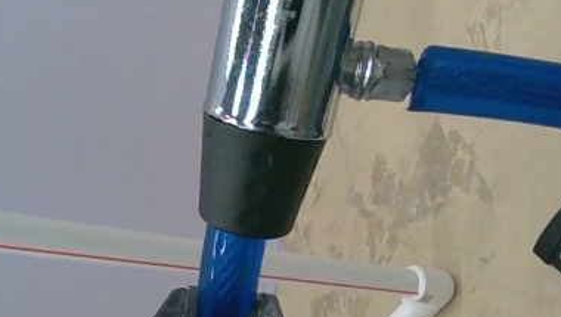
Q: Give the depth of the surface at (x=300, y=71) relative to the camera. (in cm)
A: about 10.8 centimetres
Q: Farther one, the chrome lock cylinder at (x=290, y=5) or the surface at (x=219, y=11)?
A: the surface at (x=219, y=11)
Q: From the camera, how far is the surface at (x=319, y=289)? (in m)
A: about 0.763 metres
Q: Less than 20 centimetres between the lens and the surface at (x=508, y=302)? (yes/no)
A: no
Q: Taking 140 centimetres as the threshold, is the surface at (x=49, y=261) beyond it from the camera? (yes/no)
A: no
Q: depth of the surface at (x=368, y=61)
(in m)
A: about 0.115 metres
